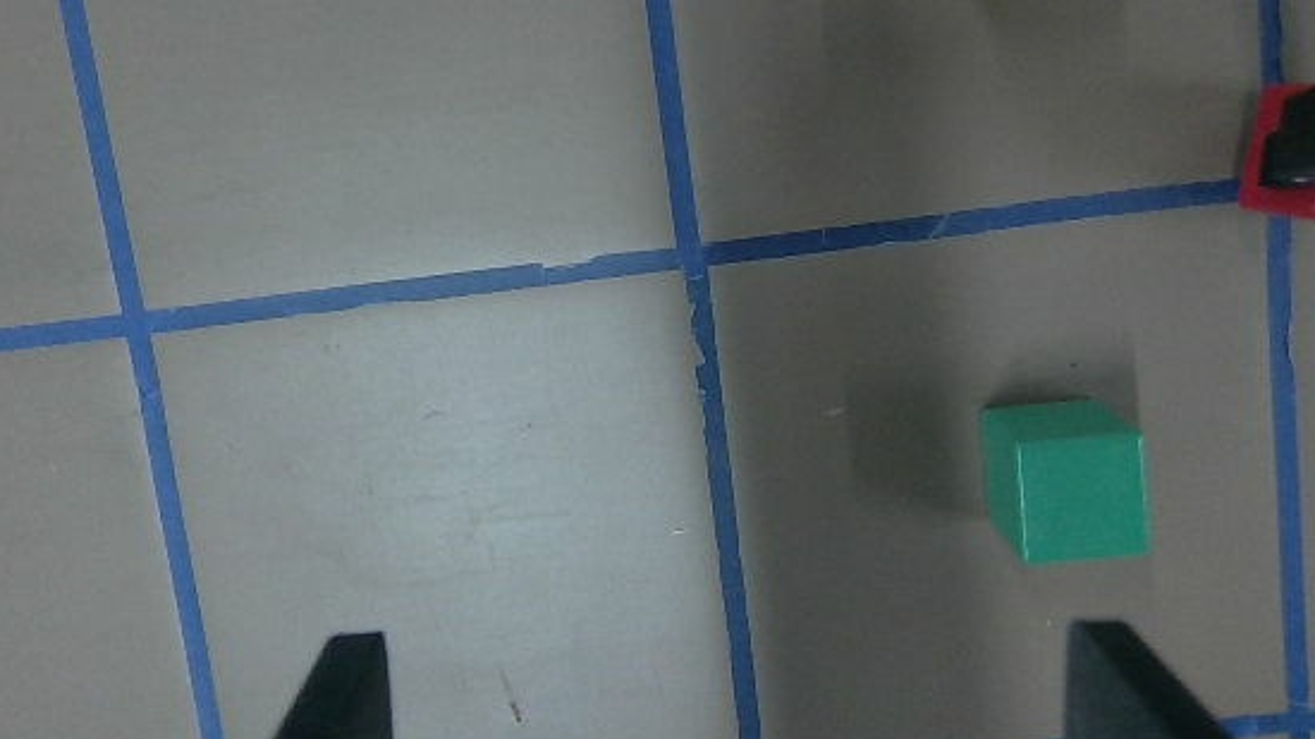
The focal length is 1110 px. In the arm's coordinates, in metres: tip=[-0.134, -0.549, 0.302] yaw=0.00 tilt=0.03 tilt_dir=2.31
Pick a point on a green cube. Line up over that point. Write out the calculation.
Green cube: pixel (1065, 465)
Where the gripper would land: (682, 322)
Error right in the picture ~ 0.143 m
Error up in the picture ~ -0.050 m
Picture right, in the arm's axes = (cos(yaw), sin(yaw)) = (cos(0.00), sin(0.00)) = (1.000, 0.000)
Picture up, in the arm's axes = (-sin(yaw), cos(yaw)) = (0.000, 1.000)
Move = error right * picture right + error up * picture up = 0.143 * (1.000, 0.000) + (-0.050) * (0.000, 1.000) = (0.143, -0.050) m
Goal = tip + move = (-0.134, -0.549) + (0.143, -0.050) = (0.009, -0.599) m
Length of the move = sqrt(0.143**2 + (-0.050)**2) = 0.151 m
Lined up before the move (within 0.02 m)? 0.151 >= 0.02, so no
